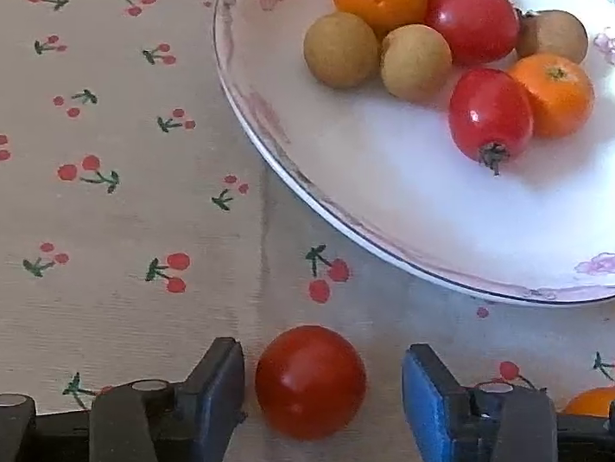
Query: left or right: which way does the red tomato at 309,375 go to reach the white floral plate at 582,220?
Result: right
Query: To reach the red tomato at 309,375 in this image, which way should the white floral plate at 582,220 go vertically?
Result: down
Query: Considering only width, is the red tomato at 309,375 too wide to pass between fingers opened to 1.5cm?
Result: yep
